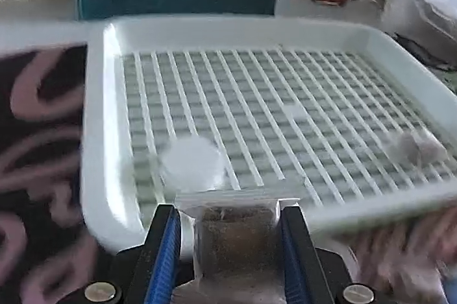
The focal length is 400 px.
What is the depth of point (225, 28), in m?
0.39
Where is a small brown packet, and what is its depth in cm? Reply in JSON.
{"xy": [408, 148], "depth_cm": 27.3}
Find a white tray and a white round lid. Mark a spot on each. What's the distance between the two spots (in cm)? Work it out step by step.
White tray: pixel (100, 133), depth ~ 22.9 cm
White round lid: pixel (192, 163), depth ~ 23.7 cm
Difference in the image plane ~ 5.7 cm
Depth difference = 23.7 - 22.9 = 0.8 cm
Straight-line distance = sqrt(difference in the image plane**2 + depth difference**2) = sqrt(5.7**2 + 0.8**2) = 5.8 cm
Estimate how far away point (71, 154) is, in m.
0.26
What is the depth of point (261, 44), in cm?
40.2
